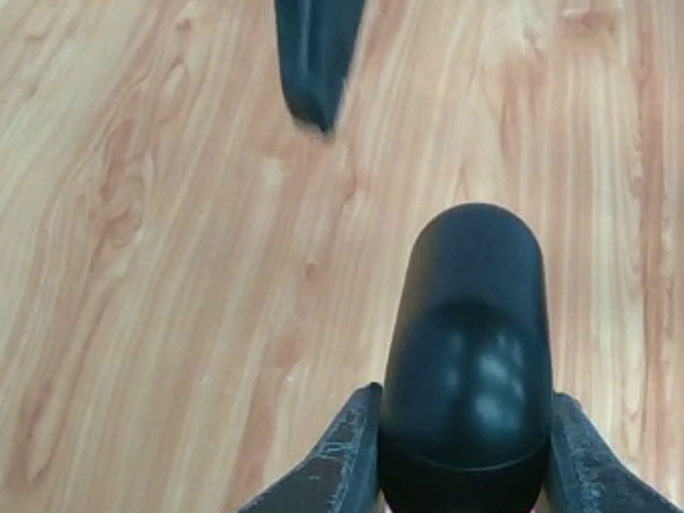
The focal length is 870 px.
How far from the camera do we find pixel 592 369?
464mm

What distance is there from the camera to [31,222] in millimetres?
470

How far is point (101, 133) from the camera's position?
0.505m

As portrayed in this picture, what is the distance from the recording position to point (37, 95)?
0.512 m

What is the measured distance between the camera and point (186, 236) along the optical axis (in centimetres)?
47.7

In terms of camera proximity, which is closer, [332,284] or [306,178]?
[332,284]

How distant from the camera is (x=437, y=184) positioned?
1.694ft

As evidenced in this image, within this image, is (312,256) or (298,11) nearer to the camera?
(298,11)

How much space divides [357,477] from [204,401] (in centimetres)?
33.7

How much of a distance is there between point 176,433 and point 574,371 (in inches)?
8.22

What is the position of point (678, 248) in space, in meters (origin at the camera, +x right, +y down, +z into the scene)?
(0.208, -0.005, 0.516)

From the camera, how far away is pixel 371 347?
1.497ft

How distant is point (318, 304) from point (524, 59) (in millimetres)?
237

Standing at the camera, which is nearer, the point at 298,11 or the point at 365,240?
the point at 298,11

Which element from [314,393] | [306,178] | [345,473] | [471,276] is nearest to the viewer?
[345,473]

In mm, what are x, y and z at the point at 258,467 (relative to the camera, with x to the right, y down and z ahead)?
(-38, 100, 416)

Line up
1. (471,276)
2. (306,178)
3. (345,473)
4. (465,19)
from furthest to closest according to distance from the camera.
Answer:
(465,19)
(306,178)
(471,276)
(345,473)

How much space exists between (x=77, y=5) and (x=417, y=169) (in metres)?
0.223

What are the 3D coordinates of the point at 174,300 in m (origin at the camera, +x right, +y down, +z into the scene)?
(-0.083, 0.023, 0.456)

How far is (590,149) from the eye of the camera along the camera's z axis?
1.794 feet

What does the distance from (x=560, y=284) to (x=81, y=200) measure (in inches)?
10.36

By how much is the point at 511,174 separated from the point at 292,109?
1.337 feet

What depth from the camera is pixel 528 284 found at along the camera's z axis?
0.130m
